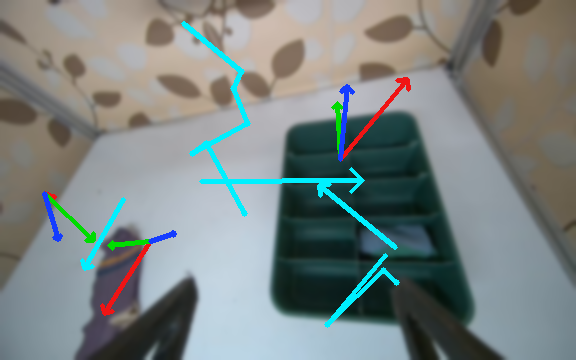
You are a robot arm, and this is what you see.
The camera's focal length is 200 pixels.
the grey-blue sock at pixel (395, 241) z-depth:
0.286 m
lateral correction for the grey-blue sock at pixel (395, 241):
Right: 0.144 m
